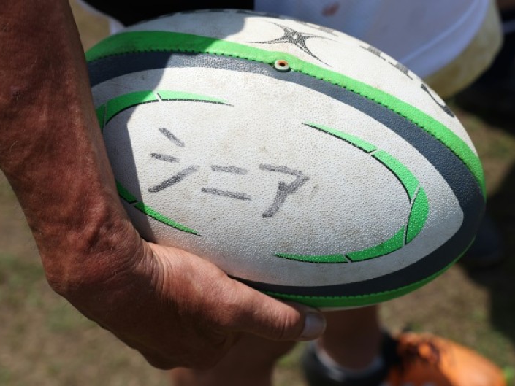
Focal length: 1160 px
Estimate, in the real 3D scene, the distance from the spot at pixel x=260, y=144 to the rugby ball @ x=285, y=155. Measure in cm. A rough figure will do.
Approx. 2 cm.
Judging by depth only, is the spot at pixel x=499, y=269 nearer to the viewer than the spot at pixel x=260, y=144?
No.
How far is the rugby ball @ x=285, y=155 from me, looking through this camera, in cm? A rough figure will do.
Approx. 79 cm.
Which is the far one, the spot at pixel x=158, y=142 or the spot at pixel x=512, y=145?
The spot at pixel x=512, y=145.
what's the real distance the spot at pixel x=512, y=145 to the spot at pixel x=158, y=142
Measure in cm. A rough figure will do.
Approx. 84 cm.
